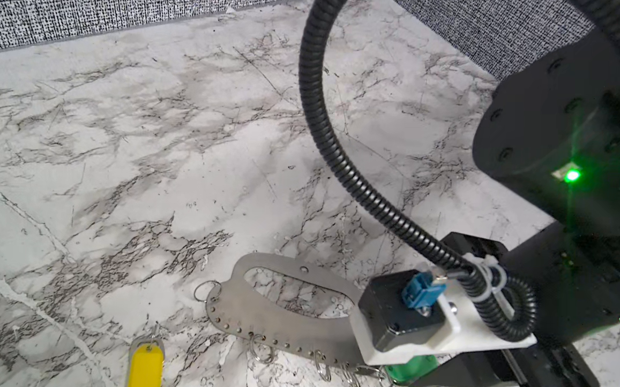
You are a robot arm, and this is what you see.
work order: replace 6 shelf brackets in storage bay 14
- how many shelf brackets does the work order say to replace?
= it says to replace 6 shelf brackets.
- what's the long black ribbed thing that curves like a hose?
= a flexible cable sleeve
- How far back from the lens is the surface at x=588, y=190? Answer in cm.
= 16.1
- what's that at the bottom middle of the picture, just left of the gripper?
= a flat silver metal piece with a handle slot and small holes
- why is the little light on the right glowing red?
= it's not red, the little light is glowing green.
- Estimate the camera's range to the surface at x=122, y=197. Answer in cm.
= 30.9
